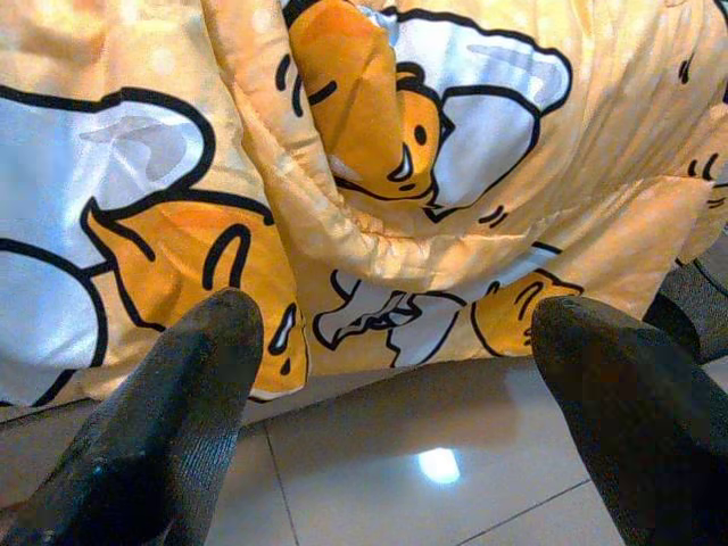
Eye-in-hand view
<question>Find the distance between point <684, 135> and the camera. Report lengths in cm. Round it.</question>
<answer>That's 43 centimetres.</answer>
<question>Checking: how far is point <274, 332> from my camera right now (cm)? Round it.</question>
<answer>Roughly 26 centimetres.</answer>
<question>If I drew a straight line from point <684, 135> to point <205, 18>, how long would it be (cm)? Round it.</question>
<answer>Close to 42 centimetres.</answer>
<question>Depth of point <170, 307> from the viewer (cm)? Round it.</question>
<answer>It's about 25 centimetres away.</answer>
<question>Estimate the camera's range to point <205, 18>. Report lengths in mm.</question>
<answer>Around 241 millimetres.</answer>
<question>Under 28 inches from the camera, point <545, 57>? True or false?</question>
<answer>true</answer>
